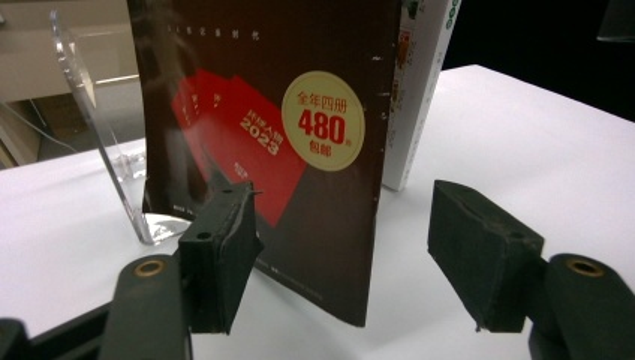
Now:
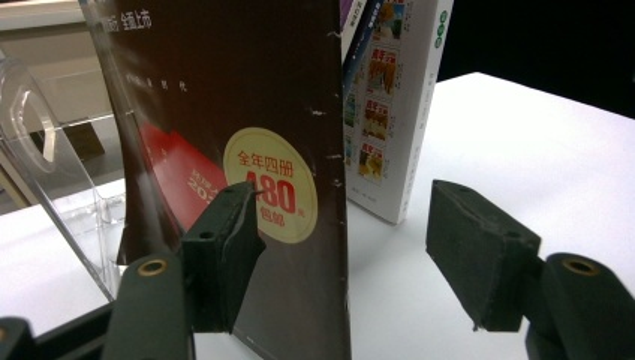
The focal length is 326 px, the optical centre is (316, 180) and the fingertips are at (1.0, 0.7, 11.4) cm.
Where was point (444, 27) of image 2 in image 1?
[455, 10]
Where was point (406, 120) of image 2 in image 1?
[414, 93]
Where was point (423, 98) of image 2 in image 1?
[431, 74]
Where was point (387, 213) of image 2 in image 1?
[389, 181]
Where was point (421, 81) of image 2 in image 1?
[431, 58]
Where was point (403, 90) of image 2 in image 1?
[414, 66]
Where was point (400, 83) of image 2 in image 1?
[412, 59]
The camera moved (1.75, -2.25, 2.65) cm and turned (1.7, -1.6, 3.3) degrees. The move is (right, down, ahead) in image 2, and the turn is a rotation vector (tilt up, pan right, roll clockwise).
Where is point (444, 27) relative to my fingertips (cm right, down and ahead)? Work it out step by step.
Same point in image 1: (455, 10)
Lens distortion: small
Corrected for the turn = (455, 10) rotated by (-1.7, 1.6, -3.3) degrees = (454, 12)
Shift in y = 12 − 27 = -15 px
Pixels from centre = 12 − 180 = -168 px
Depth = (focal length × move down − pixels from centre × move ahead) / shift = (326 × (-2.25) − (-168) × 2.65) / (-15) = (-733.5 − (-445.2)) / (-15) = -288.3 / (-15) = 19.2 cm
Right of the camera = (x − centre x) × depth / focal length = (444 − 316) × 19.2 / 326 = 7.5 cm
Down from the camera = (y − centre y) × depth / focal length = (27 − 180) × 19.2 / 326 = -9.0 cm
Offset = (right, down, depth) − fingertips = (7.5, -9.0, 19.2) − (1.0, 0.7, 11.4) = (6.5, -9.7, 7.8) cm
Between the fingers? no
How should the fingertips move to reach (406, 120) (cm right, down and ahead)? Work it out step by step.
Same point in image 1: (414, 93)
Lens distortion: small
Corrected for the turn = (414, 93) rotated by (-1.7, 1.6, -3.3) degrees = (418, 97)
Shift in y = 97 − 120 = -23 px
Pixels from centre = 97 − 180 = -83 px
Depth = (focal length × move down − pixels from centre × move ahead) / shift = (326 × (-2.25) − (-83) × 2.65) / (-23) = (-733.5 − (-219.95)) / (-23) = -513.55 / (-23) = 22.3 cm
Right of the camera = (x − centre x) × depth / focal length = (406 − 316) × 22.3 / 326 = 6.2 cm
Down from the camera = (y − centre y) × depth / focal length = (120 − 180) × 22.3 / 326 = -4.1 cm
Offset = (right, down, depth) − fingertips = (6.2, -4.1, 22.3) − (1.0, 0.7, 11.4) = (5.2, -4.8, 10.9) cm
Between the fingers? no
